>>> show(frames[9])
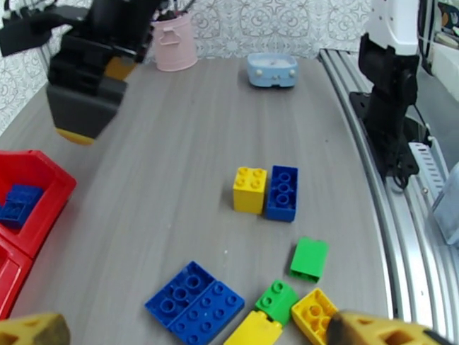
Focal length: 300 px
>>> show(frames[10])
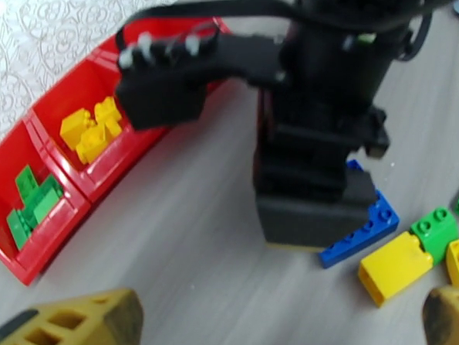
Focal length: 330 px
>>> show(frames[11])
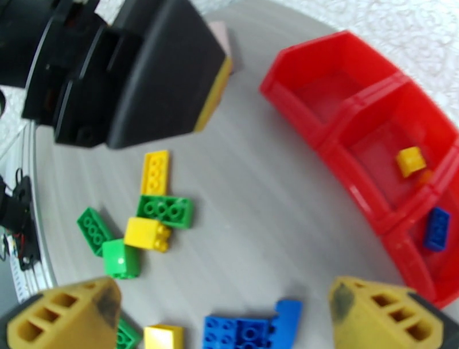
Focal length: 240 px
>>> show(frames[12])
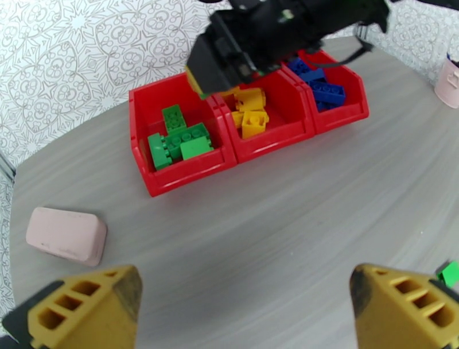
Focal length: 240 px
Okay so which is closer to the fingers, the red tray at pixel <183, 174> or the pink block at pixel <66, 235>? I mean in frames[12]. red tray
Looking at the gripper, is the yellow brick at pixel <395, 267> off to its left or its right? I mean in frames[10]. right
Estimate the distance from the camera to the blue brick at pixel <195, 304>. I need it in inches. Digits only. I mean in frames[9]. 9.7
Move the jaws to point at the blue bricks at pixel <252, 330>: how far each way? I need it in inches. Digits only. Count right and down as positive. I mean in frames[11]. (+0.9, +5.6)
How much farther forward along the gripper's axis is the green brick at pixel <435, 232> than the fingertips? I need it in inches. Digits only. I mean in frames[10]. 3.7
